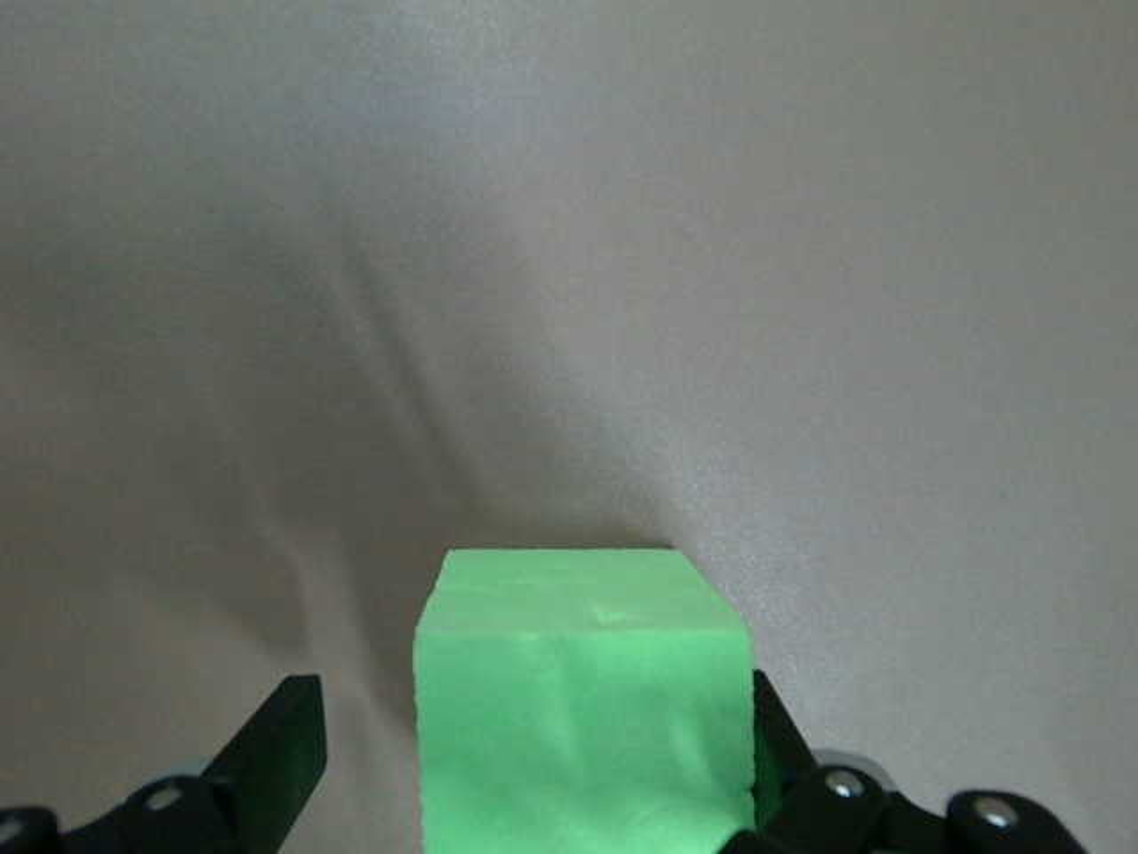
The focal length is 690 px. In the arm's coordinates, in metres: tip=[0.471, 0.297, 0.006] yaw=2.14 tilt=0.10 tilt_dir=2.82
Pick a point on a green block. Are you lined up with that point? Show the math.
Green block: at (582, 676)
Going straight down, the gripper lands at: (527, 680)
Offset right in the picture ≈ 0.008 m
Offset up in the picture ≈ 0.020 m
Picture right, in the arm's axes = (cos(yaw), sin(yaw)) = (cos(2.14), sin(2.14)) = (-0.539, 0.842)
Picture up, in the arm's axes = (-sin(yaw), cos(yaw)) = (-0.842, -0.539)
Move = offset right * picture right + offset up * picture up = 0.008 * (-0.539, 0.842) + 0.020 * (-0.842, -0.539) = (-0.021, -0.004) m
Goal = tip + move = (0.471, 0.297) + (-0.021, -0.004) = (0.450, 0.293) m
Length of the move = sqrt((-0.021)^2 + (-0.004)^2) = 0.021 m
Lined up (within 0.02 m)? 0.021 >= 0.02, so no
